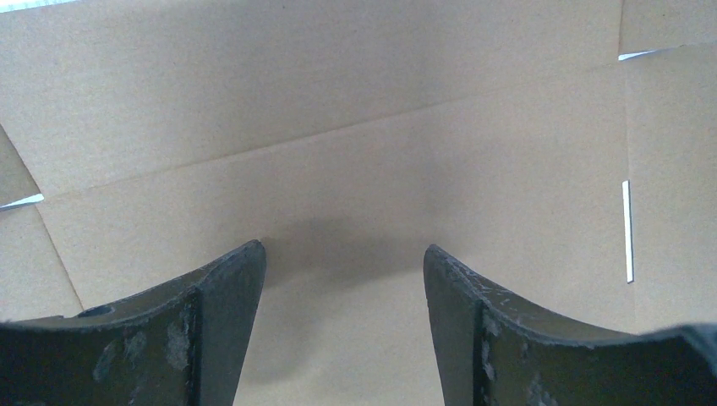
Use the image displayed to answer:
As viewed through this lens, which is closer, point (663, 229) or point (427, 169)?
point (427, 169)

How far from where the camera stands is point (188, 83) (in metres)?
0.129

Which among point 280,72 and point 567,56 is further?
point 567,56

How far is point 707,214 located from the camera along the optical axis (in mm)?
196

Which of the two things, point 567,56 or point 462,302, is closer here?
point 462,302

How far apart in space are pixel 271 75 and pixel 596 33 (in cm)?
14.2

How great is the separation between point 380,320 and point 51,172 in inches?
5.46

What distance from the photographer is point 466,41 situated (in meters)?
0.147

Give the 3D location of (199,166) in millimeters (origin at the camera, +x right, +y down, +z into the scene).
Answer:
(-59, -15, 135)

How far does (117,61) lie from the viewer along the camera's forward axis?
123 mm

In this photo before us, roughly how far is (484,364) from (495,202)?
101mm

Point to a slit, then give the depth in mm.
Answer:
(626,231), 186 mm

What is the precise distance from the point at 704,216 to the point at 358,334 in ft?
0.647

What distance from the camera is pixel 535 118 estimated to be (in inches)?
6.35

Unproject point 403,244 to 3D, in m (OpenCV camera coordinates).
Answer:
(0.020, 0.017, 0.160)

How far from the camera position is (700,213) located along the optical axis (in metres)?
0.195

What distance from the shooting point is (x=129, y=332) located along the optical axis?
0.063 meters

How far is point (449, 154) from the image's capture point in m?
0.156
